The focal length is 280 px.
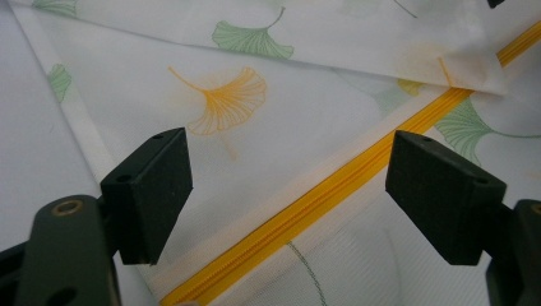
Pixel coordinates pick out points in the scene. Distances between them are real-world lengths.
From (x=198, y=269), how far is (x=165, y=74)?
0.371 feet

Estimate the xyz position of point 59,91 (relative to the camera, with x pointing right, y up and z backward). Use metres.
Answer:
(-0.120, 0.035, -0.156)

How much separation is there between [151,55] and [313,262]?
0.499 ft

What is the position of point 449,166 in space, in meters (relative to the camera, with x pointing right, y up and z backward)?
(0.046, -0.003, -0.071)

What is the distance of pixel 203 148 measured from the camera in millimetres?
139

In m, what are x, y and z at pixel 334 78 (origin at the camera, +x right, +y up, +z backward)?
(0.039, 0.045, -0.167)

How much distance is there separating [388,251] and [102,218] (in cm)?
10.6

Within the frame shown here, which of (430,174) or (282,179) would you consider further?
(282,179)

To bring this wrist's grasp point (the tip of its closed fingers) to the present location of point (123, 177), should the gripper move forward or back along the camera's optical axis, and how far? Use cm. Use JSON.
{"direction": "back", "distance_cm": 3.7}

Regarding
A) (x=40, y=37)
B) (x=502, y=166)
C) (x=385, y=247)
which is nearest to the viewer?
(x=385, y=247)

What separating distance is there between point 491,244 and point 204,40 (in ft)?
0.579

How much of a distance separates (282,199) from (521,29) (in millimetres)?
214

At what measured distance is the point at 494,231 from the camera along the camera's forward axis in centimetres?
6.5

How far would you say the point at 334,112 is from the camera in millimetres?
154

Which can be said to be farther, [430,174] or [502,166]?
[502,166]

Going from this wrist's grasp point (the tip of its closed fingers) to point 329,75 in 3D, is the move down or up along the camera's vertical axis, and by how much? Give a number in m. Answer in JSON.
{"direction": "up", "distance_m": 0.042}

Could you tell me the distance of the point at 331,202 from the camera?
0.417ft

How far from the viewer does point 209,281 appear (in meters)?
0.108

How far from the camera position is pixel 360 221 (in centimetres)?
12.3

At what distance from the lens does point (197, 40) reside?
0.180 metres

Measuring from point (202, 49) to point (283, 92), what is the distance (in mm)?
62

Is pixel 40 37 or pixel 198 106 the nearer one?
pixel 198 106

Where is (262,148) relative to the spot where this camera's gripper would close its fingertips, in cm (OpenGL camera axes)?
(-0.9, -0.2, -3.3)

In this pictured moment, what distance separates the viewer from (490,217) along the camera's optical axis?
0.214ft

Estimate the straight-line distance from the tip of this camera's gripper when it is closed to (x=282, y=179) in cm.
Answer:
3.0

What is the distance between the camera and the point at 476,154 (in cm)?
14.2

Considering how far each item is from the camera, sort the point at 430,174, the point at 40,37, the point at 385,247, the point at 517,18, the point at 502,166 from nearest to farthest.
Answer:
the point at 430,174 → the point at 385,247 → the point at 502,166 → the point at 40,37 → the point at 517,18
